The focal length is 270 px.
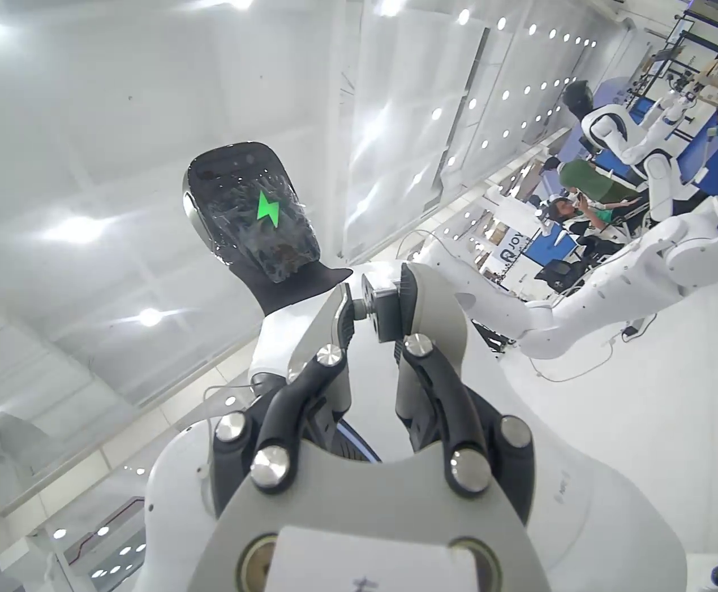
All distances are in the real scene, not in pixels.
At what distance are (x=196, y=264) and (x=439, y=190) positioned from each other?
179.38 inches

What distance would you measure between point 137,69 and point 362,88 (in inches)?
93.01

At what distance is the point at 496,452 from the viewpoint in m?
0.066

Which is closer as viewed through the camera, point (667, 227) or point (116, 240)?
point (667, 227)

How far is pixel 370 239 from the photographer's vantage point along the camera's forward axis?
5.107m

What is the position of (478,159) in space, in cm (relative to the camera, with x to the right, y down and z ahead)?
(257.8, -288.6, 541.1)

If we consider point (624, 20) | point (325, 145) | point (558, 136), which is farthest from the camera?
point (558, 136)

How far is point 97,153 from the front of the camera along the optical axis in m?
2.225

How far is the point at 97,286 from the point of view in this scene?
2827mm

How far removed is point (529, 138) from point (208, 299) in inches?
294.06

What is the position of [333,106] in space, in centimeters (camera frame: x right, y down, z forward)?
(-27.6, -230.7, 312.4)

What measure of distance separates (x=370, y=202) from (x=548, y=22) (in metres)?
4.392

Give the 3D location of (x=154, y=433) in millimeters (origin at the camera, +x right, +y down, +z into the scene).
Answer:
(-2863, 1949, 3808)

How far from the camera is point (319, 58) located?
107.07 inches

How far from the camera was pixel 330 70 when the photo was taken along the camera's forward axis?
2.846 meters

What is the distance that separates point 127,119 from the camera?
7.224ft

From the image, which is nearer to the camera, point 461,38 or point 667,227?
point 667,227

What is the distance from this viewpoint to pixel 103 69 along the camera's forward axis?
1.917 meters

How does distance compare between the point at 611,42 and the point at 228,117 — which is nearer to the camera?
the point at 228,117

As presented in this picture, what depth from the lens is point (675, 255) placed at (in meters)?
0.349

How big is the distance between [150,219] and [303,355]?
351.7 centimetres

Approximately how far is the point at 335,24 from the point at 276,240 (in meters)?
3.535

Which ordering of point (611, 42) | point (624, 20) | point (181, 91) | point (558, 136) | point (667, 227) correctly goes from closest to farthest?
point (667, 227)
point (181, 91)
point (624, 20)
point (611, 42)
point (558, 136)
